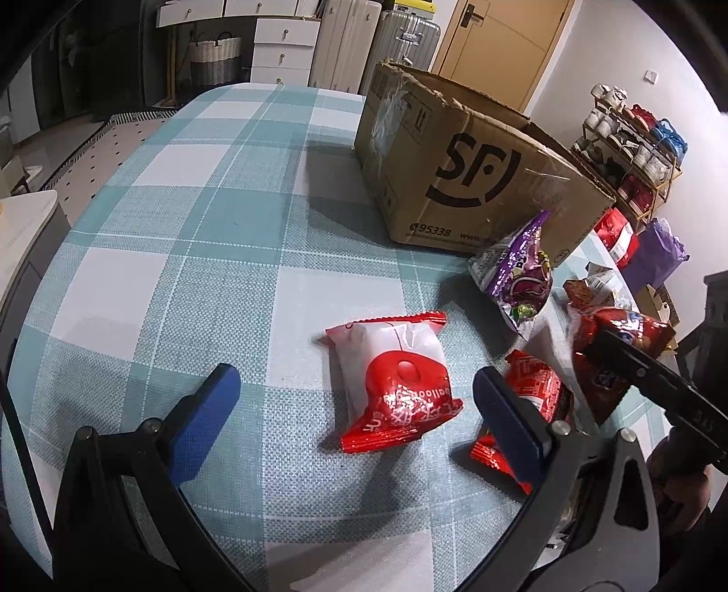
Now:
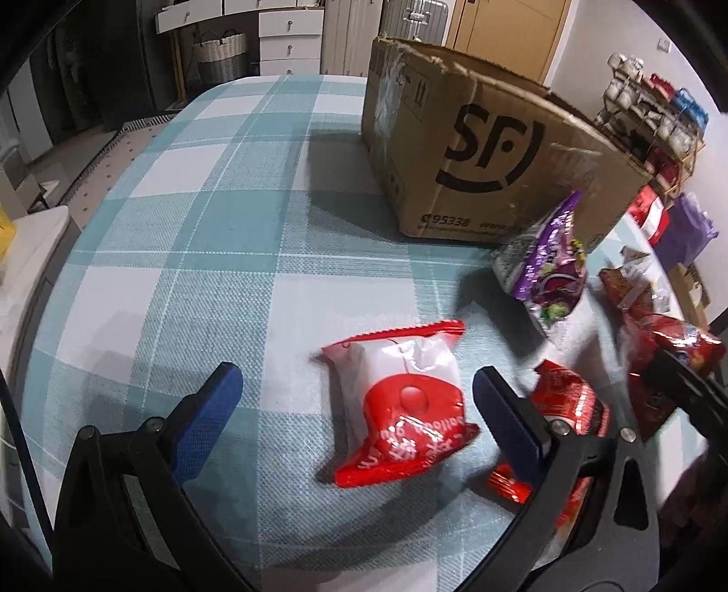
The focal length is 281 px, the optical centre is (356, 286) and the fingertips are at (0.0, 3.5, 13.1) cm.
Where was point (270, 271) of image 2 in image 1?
[274, 263]
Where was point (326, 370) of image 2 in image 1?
[326, 351]
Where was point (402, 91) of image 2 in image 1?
[402, 115]
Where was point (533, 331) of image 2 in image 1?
[504, 326]
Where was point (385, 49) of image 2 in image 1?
[389, 74]
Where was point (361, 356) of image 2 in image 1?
[362, 335]
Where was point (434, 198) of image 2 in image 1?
[422, 210]
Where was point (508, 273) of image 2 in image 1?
[483, 275]
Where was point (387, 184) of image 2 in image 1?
[379, 196]
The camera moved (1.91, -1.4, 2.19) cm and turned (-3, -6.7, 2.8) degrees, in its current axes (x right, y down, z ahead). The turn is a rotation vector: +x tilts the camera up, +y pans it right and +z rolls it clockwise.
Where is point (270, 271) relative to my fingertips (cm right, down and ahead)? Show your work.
Match in image 1: (274, 263)
Lens distortion: small
Without the rotation = (274, 263) rotated by (3, 6.7, -2.8) degrees = (307, 252)
Parallax in x = 307 - 270 = 37 px
Pixels from centre = 307 - 356 = -49 px
Depth = (focal length * move right - pixels from centre * move ahead) / parallax = (281 * 1.91 - (-49) * 2.19) / 37 = (536.71 - (-107.31)) / 37 = 644.02 / 37 = 17.4 cm
Right of the camera ≈ -5.6 cm
Down from the camera ≈ -1.0 cm
From the fingertips = (right, down, depth) - fingertips = (-5.6, -1.0, 17.4) - (0.0, 3.5, 13.1) = (-5.6, -4.5, 4.3) cm
Would closing now pinch that exact spot? no
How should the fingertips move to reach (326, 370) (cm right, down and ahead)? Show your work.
Match in image 1: (326, 351)
Lens distortion: small
Without the rotation = (326, 351) rotated by (3, 6.7, -2.8) degrees = (362, 336)
Parallax in x = 362 - 326 = 36 px
Pixels from centre = 362 - 356 = 6 px
Depth = (focal length * move right - pixels from centre * move ahead) / parallax = (281 * 1.91 - 6 * 2.19) / 36 = (536.71 - 13.14) / 36 = 523.57 / 36 = 14.5 cm
Right of the camera = (x - centre x) * depth / focal length = (326 - 356) * 14.5 / 281 = -1.5 cm
Down from the camera = (y - centre y) * depth / focal length = (370 - 286) * 14.5 / 281 = 4.3 cm
From the fingertips = (right, down, depth) - fingertips = (-1.5, 4.3, 14.5) - (0.0, 3.5, 13.1) = (-1.5, 0.8, 1.4) cm
Would closing now pinch that exact spot? maybe
